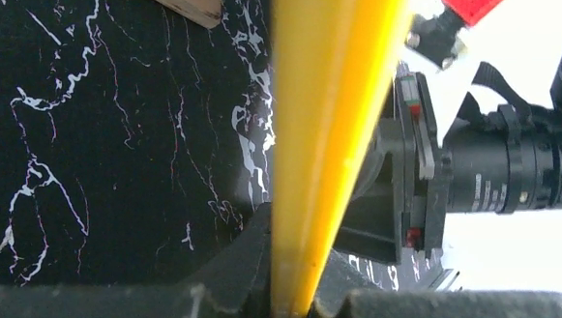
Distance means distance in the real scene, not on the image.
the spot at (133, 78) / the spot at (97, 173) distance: 2.3 in
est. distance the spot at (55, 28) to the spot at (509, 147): 9.1 in
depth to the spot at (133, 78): 9.0 in
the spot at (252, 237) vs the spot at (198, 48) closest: the spot at (252, 237)
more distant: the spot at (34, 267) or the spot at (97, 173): the spot at (97, 173)
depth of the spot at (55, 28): 7.7 in
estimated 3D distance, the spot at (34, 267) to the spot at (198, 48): 6.6 in
